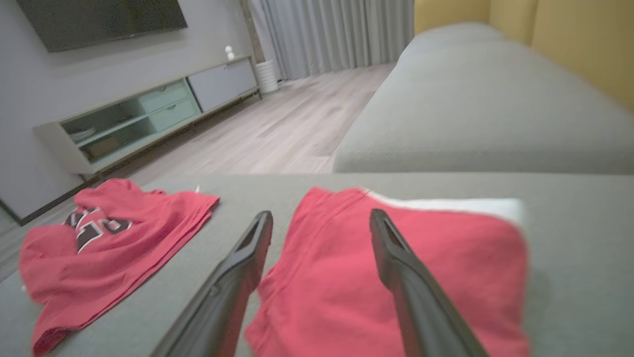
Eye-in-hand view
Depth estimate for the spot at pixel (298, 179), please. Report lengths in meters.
0.397 m
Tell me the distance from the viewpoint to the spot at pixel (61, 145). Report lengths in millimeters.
1506 mm
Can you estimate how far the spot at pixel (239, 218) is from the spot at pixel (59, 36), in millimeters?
2261 mm
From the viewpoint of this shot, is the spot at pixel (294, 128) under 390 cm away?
yes
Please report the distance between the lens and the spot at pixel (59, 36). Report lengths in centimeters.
148.9 cm
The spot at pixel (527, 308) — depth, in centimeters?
15.4 cm
